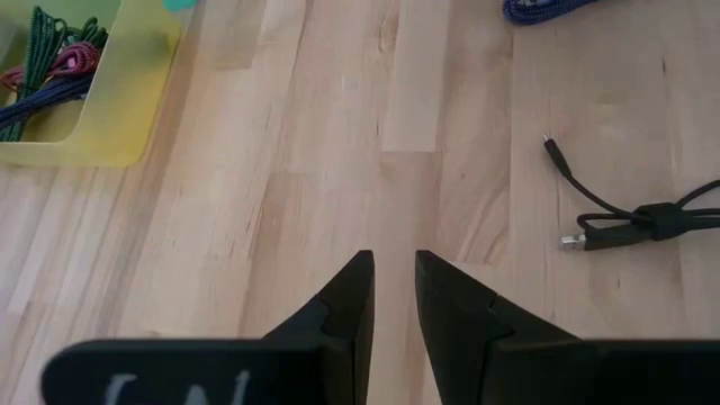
Q: Say how the jaws should travel, in their own frame, to arrive at the yellow bin @ (91,133). (in cm)
A: 23.4 to the left, 1.0 up, 20.2 forward
